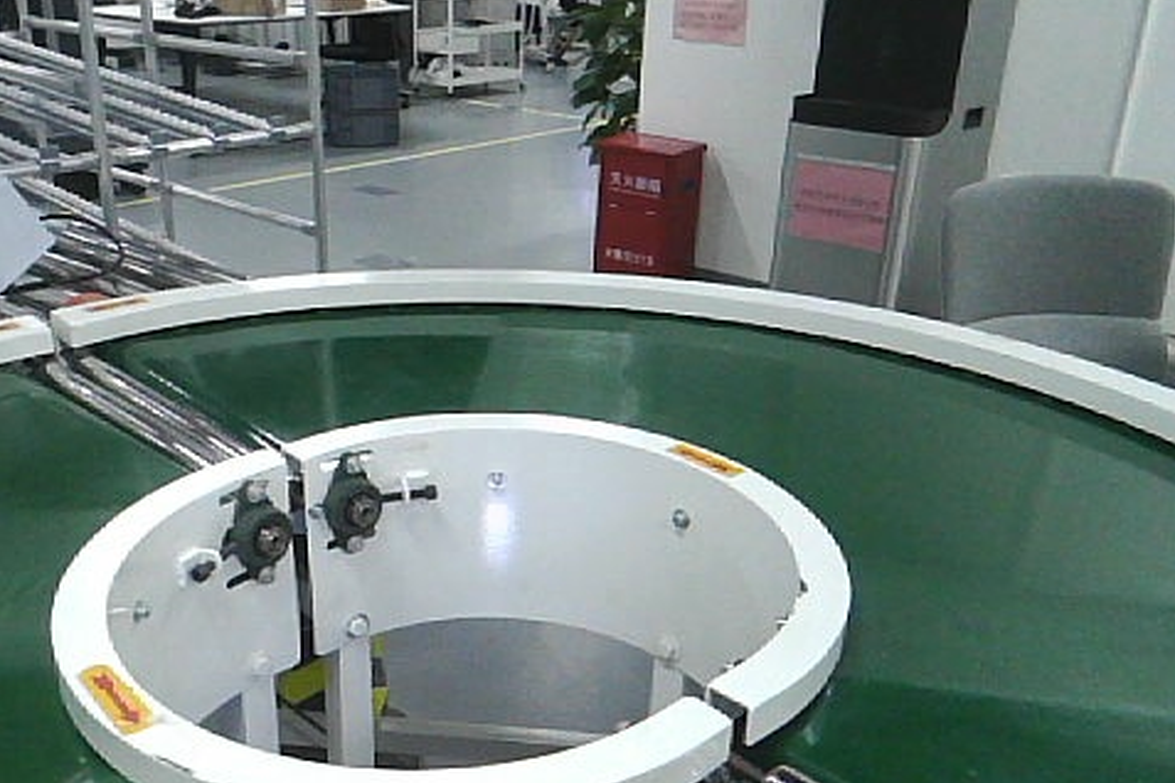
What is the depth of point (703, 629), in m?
1.195
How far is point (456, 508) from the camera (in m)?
1.277
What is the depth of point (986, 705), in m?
0.892
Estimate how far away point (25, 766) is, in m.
0.835
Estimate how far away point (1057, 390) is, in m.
1.401
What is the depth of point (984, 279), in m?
2.183
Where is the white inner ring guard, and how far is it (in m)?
(688, 557), 1.191 m
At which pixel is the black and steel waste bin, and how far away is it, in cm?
(865, 178), 318.2 cm
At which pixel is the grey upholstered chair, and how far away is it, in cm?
(1077, 264), 218.3 cm
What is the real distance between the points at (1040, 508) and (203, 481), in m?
0.798
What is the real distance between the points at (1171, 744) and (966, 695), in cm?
13.4
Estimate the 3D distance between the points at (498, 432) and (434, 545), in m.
0.143
